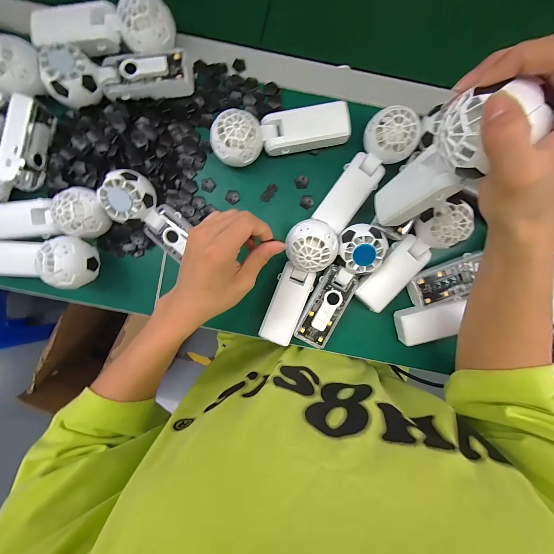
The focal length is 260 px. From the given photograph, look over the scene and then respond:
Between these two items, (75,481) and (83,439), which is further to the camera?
(83,439)

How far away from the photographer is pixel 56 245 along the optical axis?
305mm

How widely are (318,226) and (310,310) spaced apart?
0.372 ft

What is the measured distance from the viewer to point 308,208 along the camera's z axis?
36.9 centimetres

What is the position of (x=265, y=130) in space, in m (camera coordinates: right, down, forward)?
(-0.014, -0.187, 0.331)

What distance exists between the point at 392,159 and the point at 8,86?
47.0 cm

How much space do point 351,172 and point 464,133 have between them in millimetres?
167

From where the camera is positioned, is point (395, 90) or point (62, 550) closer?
point (62, 550)

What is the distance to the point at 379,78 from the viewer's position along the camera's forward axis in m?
0.369

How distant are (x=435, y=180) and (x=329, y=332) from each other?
21.3 cm

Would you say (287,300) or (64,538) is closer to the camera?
(64,538)

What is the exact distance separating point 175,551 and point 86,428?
0.638 ft

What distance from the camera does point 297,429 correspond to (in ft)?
0.694

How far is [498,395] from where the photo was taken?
0.857ft

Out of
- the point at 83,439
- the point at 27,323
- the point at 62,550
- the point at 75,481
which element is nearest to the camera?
the point at 62,550

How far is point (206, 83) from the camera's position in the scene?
350 millimetres

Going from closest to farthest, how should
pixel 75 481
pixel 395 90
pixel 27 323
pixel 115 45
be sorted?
1. pixel 75 481
2. pixel 115 45
3. pixel 395 90
4. pixel 27 323

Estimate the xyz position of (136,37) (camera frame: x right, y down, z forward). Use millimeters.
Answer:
(-168, -286, 311)

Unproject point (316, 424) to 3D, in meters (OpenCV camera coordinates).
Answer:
(0.034, 0.126, 0.223)

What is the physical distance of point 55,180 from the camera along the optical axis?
0.349m

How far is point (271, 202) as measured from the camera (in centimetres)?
36.8

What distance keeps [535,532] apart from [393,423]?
96mm

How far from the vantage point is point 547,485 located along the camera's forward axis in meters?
0.200
